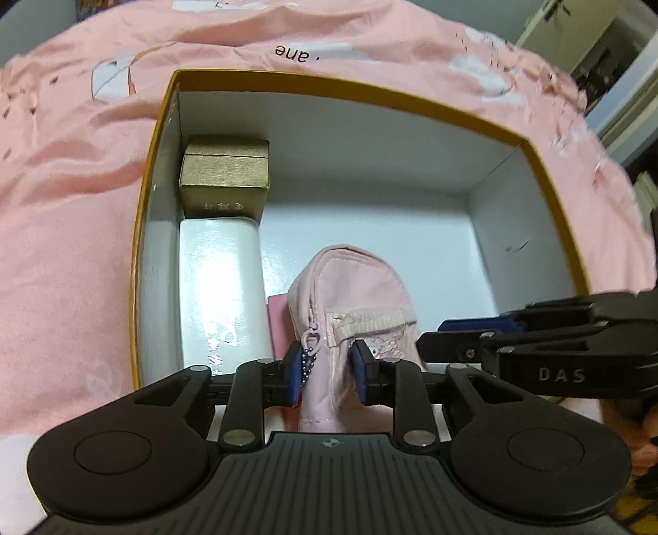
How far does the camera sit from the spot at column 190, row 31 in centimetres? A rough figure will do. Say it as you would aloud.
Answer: Twenty-six centimetres
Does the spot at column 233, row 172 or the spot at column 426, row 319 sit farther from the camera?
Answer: The spot at column 426, row 319
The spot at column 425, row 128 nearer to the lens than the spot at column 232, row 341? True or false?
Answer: False
